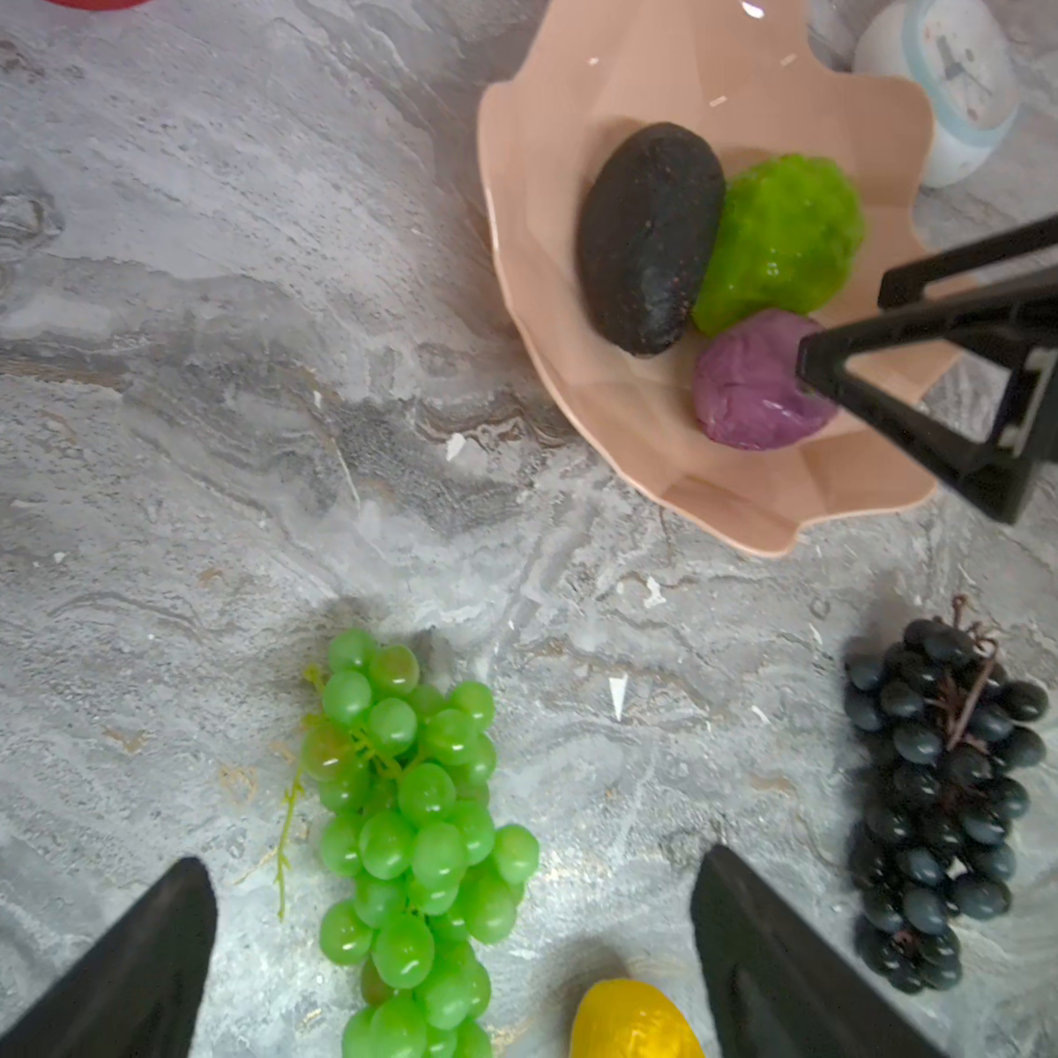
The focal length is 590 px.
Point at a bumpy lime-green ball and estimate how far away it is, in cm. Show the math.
Location: (790, 229)
Edges: (718, 232), (850, 270)
Apparent size = √((850 - 718)² + (270 - 232)²) = 137 px
Actual size ≈ 5.5 cm
Depth = focal length · actual size / apparent size = 590 · 5.5 / 137 = 23.7 cm
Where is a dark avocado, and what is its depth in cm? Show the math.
Location: (655, 196)
Edges: (580, 218), (710, 255)
Apparent size = √((710 - 580)² + (255 - 218)²) = 135 px
Actual size ≈ 5.8 cm
Depth = focal length · actual size / apparent size = 590 · 5.8 / 135 = 25.3 cm
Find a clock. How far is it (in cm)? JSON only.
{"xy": [931, 41], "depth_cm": 34.6}
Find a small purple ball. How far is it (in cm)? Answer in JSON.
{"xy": [755, 409], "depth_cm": 24.8}
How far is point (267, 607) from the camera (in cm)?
23.6
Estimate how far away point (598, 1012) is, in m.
0.240
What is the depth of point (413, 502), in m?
0.258
